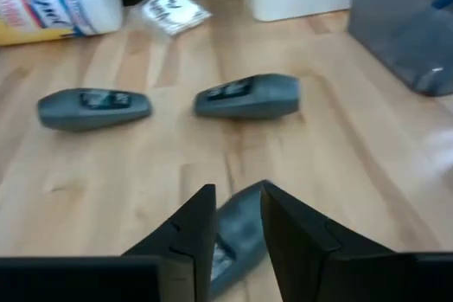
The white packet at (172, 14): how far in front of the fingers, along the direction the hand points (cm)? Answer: About 37.2 centimeters, forward only.
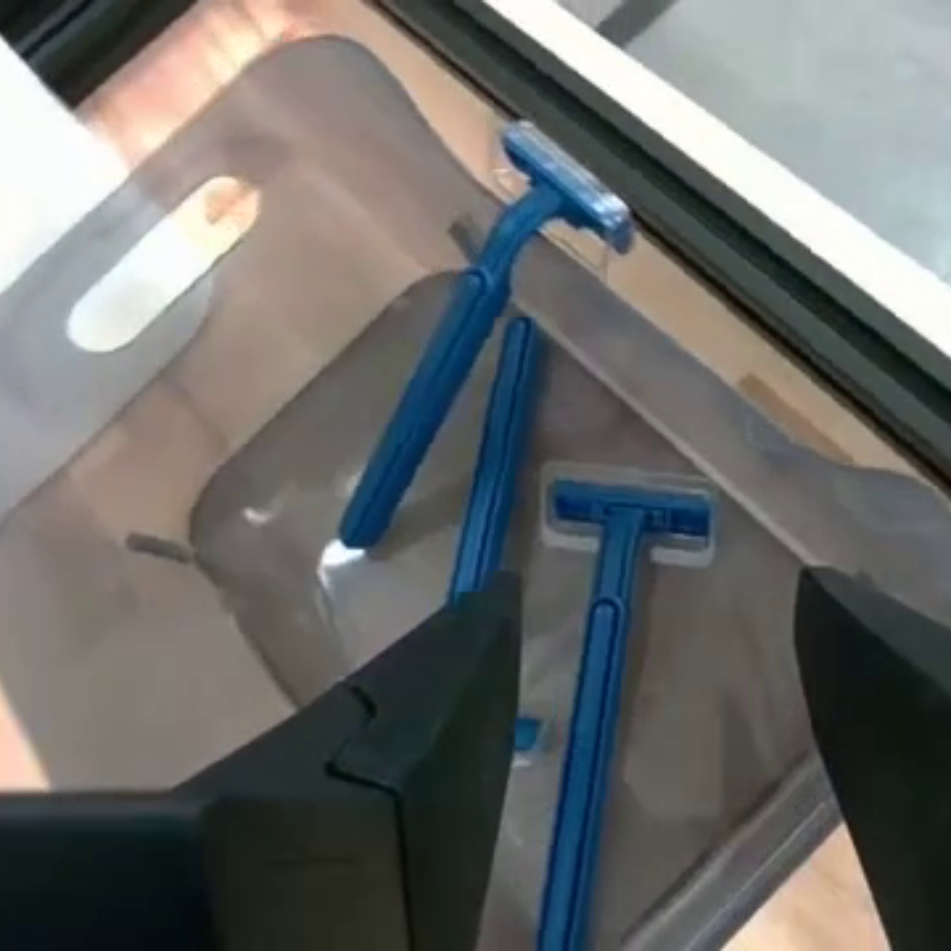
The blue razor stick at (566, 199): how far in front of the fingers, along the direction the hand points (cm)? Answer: About 9.9 centimeters, forward only.
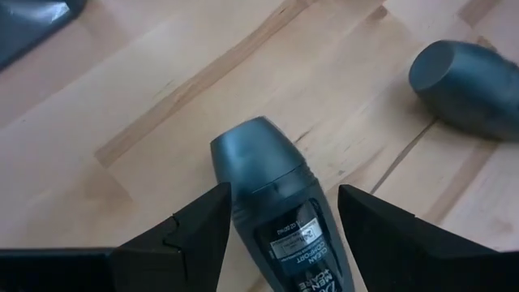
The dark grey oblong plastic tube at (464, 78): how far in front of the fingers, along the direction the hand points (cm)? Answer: About 5.0 centimeters, forward only.
